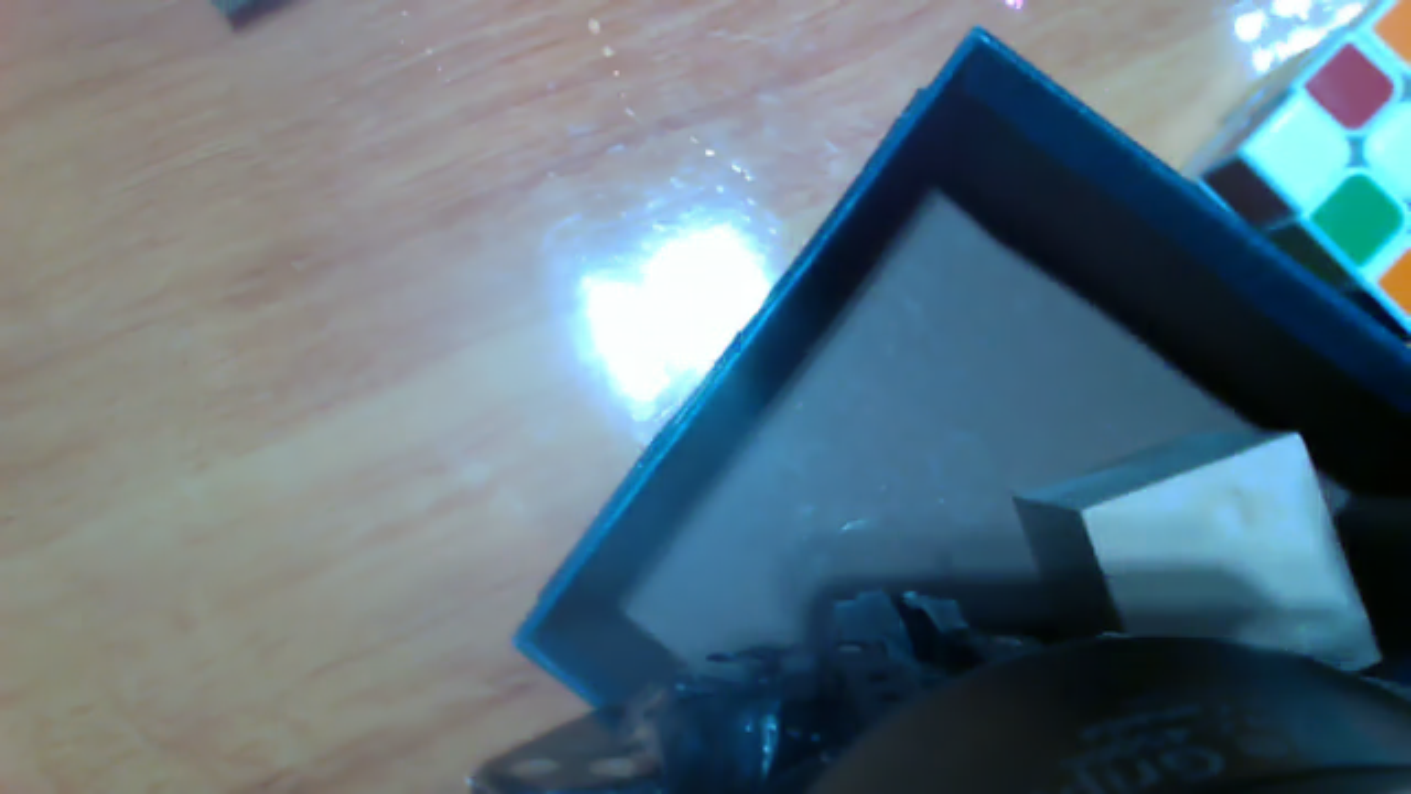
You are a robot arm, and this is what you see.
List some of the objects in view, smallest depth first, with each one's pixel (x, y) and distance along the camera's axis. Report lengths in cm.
- white block: [1198, 537]; 20.3 cm
- Rubik's cube: [1321, 166]; 20.4 cm

